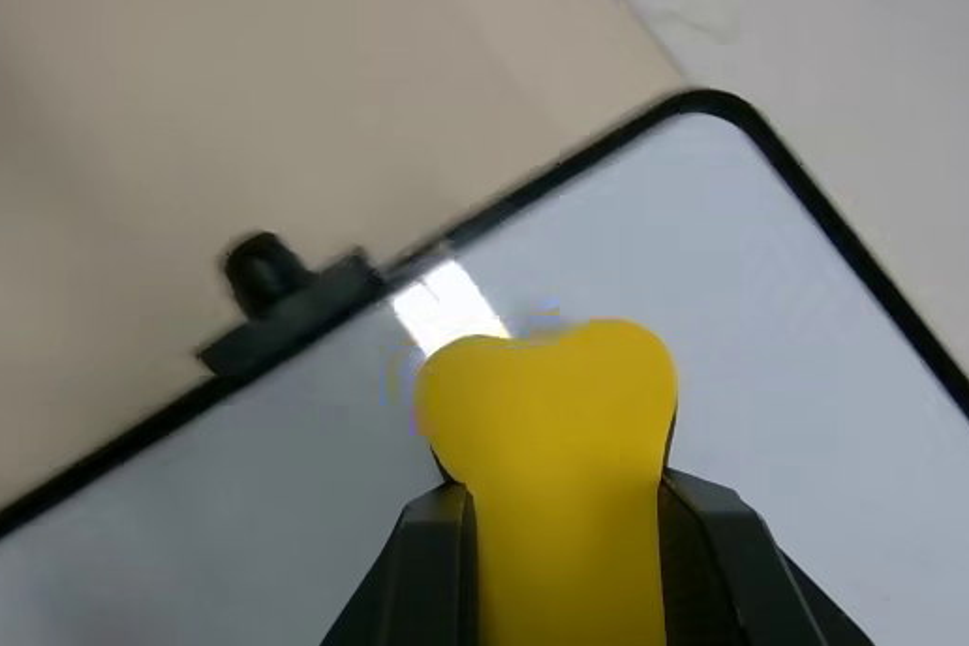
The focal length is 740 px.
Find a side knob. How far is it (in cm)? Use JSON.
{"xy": [267, 273], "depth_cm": 11.9}
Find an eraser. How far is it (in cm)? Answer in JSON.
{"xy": [556, 551], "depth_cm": 9.4}
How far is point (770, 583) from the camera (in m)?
0.07
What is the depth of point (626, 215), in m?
0.13
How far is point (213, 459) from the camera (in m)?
0.12
